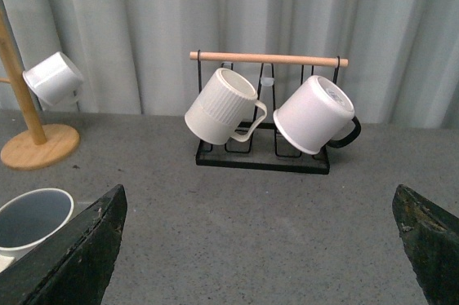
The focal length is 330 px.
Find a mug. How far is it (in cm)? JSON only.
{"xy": [214, 117], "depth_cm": 48.7}
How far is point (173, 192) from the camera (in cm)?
50.0
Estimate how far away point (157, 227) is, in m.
0.44
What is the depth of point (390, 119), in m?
0.70
